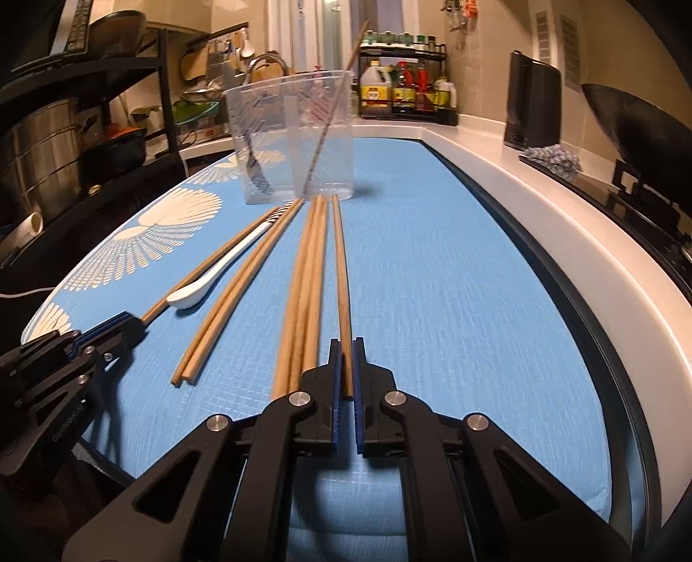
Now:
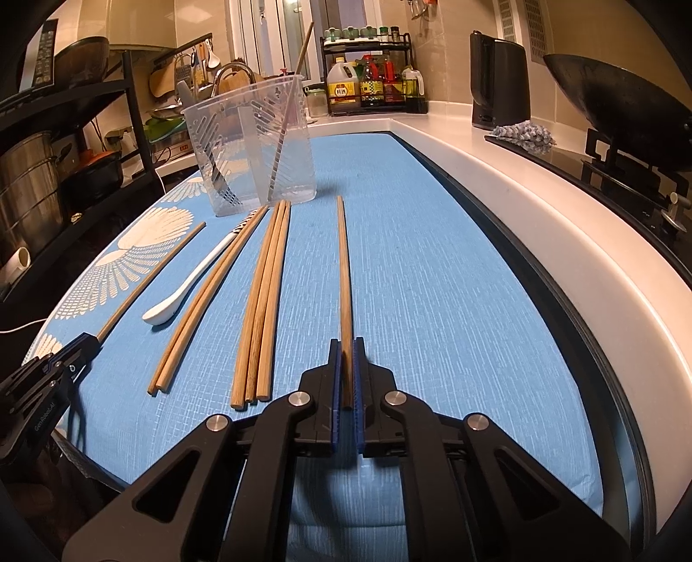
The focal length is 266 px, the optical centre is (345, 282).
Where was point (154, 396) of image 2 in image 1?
[178, 387]
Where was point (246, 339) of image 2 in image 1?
[288, 334]
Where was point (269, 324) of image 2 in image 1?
[312, 320]
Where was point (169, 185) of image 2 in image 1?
[193, 168]
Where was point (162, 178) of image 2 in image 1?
[186, 161]
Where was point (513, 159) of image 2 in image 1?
[548, 182]
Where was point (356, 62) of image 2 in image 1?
[390, 68]
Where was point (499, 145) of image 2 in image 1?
[531, 165]
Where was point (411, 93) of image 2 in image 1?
[443, 104]
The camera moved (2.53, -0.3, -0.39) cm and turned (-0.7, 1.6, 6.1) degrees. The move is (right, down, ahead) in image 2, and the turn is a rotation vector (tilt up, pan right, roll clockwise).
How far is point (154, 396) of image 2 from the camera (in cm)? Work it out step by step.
In image 1: (178, 387)
Lens distortion: too large to triangulate
Estimated depth ≈ 11.2 cm
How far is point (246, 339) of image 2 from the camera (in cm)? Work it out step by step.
In image 1: (288, 334)
Lens distortion: too large to triangulate
Estimated depth ≈ 14.0 cm
